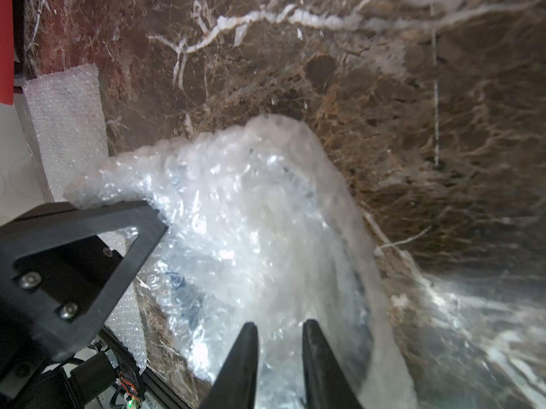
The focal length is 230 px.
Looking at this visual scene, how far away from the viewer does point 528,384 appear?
9.3cm

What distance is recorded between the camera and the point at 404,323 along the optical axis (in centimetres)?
11.9

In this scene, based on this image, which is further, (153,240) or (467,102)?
(153,240)

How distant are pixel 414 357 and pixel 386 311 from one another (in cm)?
2.7

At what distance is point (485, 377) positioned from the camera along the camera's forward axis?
0.102 m

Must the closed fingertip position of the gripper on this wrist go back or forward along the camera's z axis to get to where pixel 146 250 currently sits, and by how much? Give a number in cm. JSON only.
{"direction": "forward", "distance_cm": 2.8}

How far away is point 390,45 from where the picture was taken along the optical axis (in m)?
0.095

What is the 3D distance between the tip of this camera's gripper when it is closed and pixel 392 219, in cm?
7.2

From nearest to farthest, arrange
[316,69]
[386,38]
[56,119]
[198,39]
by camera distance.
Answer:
[386,38]
[316,69]
[198,39]
[56,119]

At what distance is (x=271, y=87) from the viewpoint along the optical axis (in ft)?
0.437

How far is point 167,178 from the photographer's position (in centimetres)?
11.2

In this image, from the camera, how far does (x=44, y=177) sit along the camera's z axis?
0.496 meters

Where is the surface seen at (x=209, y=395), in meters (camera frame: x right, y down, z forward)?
(-0.017, 0.047, 0.061)

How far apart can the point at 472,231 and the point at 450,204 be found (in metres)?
0.013

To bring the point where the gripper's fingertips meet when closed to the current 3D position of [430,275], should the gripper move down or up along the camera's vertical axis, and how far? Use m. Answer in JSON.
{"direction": "up", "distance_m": 0.019}

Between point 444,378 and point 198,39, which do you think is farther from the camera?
point 198,39

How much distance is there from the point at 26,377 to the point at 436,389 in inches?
7.91

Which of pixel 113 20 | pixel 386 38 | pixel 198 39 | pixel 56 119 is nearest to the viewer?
pixel 386 38

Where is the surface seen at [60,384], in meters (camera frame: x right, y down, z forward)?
(-0.359, 0.285, 0.401)

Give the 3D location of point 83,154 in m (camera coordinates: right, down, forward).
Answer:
(-0.259, -0.064, 0.321)

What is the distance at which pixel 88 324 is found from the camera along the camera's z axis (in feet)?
0.388

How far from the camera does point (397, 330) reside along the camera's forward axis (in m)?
0.122

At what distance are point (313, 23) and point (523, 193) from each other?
0.112 m

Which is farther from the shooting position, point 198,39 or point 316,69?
point 198,39

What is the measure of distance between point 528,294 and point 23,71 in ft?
2.194

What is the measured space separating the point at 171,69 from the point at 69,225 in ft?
0.426

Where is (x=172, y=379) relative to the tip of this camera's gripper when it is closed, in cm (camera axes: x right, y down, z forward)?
(-14.7, 18.3, 23.8)
